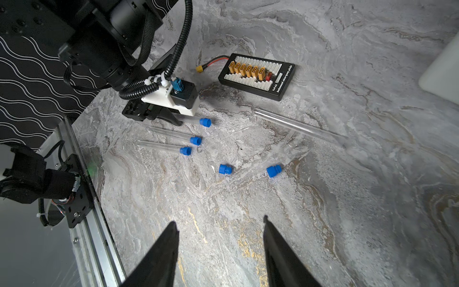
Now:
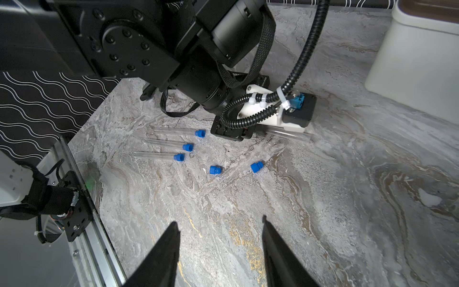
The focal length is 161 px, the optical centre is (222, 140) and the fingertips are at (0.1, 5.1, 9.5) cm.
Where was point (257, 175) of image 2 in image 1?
[274, 180]
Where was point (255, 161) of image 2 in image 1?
[272, 163]
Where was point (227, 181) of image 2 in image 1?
[238, 183]
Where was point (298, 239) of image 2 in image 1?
[319, 261]
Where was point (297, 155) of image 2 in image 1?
[323, 161]
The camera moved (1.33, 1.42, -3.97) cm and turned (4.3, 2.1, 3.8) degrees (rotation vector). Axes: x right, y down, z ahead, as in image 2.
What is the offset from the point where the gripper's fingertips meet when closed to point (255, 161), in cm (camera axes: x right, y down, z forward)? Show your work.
Match in image 1: (272, 163)
Lens distortion: small
Corrected for the turn = (272, 163) rotated by (-4.3, -2.1, -3.8) degrees = (268, 172)
Parallax in x = 268 − 255 = 13 px
Pixels from centre = 268 − 222 = 46 px
Depth = (focal length × move right − pixels from centre × move ahead) / parallax = (161 × 1.33 − 46 × (-3.97)) / 13 = (214.13 − (-182.62)) / 13 = 396.75 / 13 = 30.5 cm
Right of the camera ≈ 6.3 cm
Down from the camera ≈ 3.6 cm
Offset = (right, down, depth) − fingertips = (6.3, 3.6, 30.5) − (0.1, 5.1, 9.5) = (6.2, -1.5, 21.0) cm
Would the fingertips close on that exact spot? no
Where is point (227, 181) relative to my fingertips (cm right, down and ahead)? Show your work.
Match in image 1: (238, 183)
Lens distortion: small
Corrected for the turn = (238, 183) rotated by (-4.3, -2.1, -3.8) degrees = (236, 195)
Parallax in y = 195 − 181 = 14 px
Pixels from centre = 195 − 140 = 55 px
Depth = (focal length × move down − pixels from centre × move ahead) / parallax = (161 × 1.42 − 55 × (-3.97)) / 14 = (228.62 − (-218.35)) / 14 = 446.97 / 14 = 31.9 cm
Right of the camera ≈ 1.0 cm
Down from the camera ≈ 7.5 cm
Offset = (right, down, depth) − fingertips = (1.0, 7.5, 31.9) − (0.1, 5.1, 9.5) = (0.9, 2.4, 22.4) cm
Would the fingertips close on that exact spot? no
